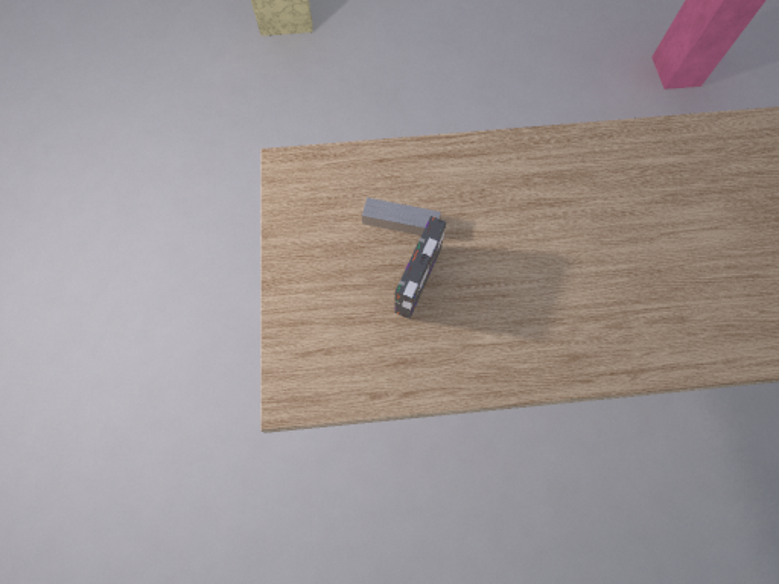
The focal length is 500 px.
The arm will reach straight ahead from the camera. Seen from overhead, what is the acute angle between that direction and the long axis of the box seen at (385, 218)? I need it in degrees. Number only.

76

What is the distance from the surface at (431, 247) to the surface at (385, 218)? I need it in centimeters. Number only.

12.7

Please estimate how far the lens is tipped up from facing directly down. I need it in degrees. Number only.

22

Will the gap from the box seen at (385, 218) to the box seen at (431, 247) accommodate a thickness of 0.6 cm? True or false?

true

